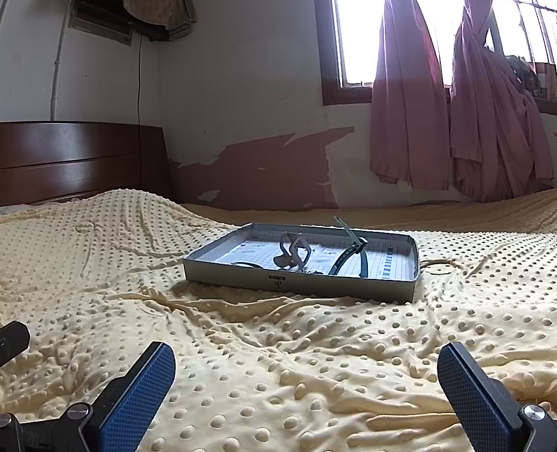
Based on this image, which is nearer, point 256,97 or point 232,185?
point 256,97

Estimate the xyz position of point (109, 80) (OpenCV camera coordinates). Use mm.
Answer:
(-802, -701, 1197)

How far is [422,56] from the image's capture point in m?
1.12

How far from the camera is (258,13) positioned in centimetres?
134.9

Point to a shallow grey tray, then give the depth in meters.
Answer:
(301, 282), 0.395 meters

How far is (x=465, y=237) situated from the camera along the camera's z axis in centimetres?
60.7

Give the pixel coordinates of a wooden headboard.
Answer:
[28, 163]

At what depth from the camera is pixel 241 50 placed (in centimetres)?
141.0

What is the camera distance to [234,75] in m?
1.45

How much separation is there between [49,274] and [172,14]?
1549mm

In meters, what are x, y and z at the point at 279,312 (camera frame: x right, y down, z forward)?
(0.001, 0.100, 0.354)

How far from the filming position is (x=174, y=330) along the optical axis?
347 mm

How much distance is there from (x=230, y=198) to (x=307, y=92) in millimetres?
645

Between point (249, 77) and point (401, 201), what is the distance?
94.2 cm

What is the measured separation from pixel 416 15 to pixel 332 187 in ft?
3.08

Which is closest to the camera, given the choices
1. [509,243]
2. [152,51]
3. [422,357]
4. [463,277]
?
[422,357]

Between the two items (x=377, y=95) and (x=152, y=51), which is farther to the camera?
(x=152, y=51)

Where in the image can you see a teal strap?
(352, 251)

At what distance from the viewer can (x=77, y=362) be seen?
24.7 centimetres

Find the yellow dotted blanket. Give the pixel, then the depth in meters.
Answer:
[301,421], 0.169 meters

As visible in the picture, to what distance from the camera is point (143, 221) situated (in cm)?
75.2
